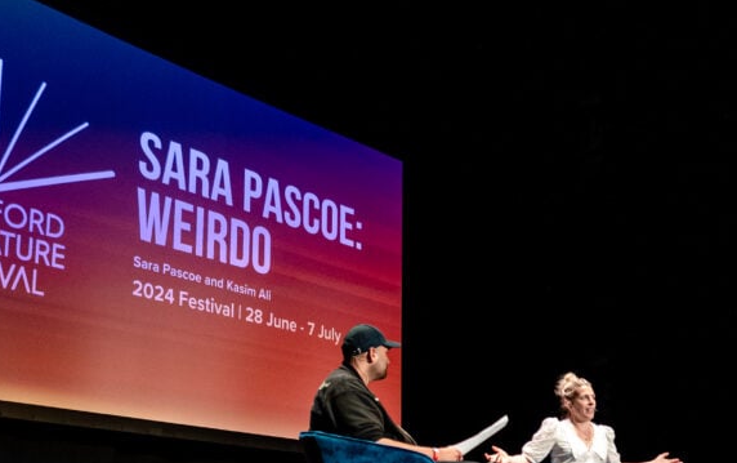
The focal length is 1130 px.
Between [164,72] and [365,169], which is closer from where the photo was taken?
[164,72]

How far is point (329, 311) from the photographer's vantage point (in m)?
6.42

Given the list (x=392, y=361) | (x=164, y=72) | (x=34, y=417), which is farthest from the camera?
(x=392, y=361)

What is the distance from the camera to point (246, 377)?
5.85m

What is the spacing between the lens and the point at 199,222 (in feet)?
18.7

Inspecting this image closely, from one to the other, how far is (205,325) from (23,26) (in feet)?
5.54

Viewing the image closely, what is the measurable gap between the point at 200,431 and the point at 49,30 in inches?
81.5

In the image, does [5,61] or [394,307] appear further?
[394,307]

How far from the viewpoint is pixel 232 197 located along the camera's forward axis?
5943mm

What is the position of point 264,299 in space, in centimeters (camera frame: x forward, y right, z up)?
(601, -55, -36)

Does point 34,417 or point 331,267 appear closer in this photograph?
point 34,417

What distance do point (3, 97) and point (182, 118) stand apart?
3.52 feet

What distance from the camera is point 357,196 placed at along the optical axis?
270 inches

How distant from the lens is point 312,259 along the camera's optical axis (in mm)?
6375

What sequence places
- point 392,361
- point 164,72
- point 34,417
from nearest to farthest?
point 34,417 < point 164,72 < point 392,361

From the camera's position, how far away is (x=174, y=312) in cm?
549

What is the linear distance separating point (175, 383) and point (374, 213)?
2.01 metres

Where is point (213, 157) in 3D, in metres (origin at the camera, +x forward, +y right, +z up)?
(5.91, -0.81, 0.39)

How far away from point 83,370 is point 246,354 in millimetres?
1054

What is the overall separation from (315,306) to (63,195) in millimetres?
1766

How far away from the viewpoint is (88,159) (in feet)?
17.2

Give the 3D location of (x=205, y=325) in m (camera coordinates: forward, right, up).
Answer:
(5.64, -0.82, -0.47)

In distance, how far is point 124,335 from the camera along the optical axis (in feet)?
17.1
